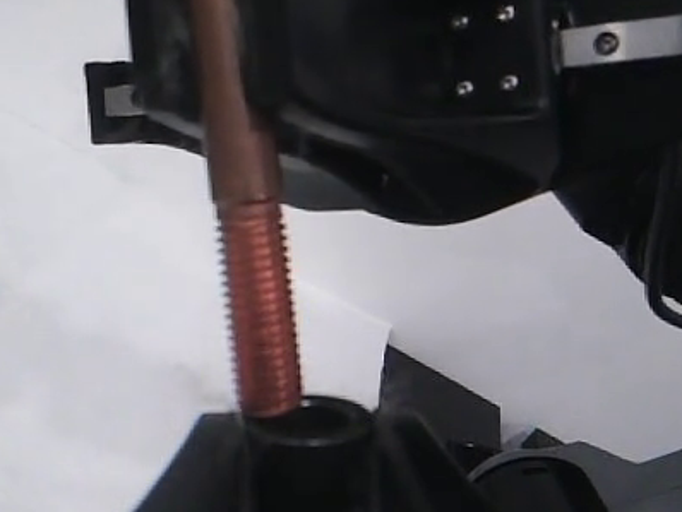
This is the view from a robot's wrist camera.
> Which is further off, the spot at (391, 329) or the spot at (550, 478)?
The spot at (391, 329).
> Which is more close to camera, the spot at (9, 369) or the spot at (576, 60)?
The spot at (576, 60).
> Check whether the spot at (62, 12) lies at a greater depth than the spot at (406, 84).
Yes.
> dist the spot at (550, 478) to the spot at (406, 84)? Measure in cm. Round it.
32 centimeters.
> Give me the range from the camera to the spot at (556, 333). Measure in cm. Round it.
69 centimeters.
